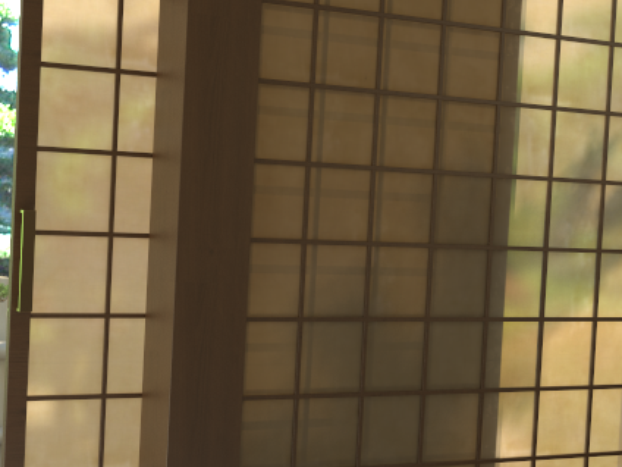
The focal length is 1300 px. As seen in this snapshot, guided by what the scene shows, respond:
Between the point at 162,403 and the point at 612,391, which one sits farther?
the point at 612,391

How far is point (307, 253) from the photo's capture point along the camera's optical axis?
4.23 meters

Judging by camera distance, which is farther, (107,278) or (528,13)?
(528,13)

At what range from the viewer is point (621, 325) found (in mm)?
4998

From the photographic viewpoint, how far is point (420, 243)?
447 centimetres

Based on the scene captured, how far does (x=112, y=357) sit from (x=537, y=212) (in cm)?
167

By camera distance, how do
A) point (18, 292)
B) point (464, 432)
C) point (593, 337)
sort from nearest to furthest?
point (18, 292)
point (464, 432)
point (593, 337)

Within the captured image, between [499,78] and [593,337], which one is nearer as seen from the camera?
[499,78]

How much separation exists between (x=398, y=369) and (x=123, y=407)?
978 millimetres

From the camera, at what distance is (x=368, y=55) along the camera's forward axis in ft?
14.2

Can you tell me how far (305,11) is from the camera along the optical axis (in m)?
4.18

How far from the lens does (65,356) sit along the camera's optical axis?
389 cm

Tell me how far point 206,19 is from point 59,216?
733mm

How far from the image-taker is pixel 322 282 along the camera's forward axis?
4.26 meters

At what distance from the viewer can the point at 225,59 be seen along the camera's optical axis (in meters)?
3.92

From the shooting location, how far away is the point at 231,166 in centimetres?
395

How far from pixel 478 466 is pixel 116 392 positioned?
1392mm

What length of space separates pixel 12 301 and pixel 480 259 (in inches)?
66.5

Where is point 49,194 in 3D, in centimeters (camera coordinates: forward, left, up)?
(384, 78, 12)

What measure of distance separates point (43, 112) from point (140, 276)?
1.96ft

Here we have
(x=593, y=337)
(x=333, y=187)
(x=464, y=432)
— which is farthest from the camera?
(x=593, y=337)

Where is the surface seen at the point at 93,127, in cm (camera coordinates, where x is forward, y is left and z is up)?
(391, 66, 32)

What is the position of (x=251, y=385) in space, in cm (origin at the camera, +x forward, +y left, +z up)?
(413, 19, -48)
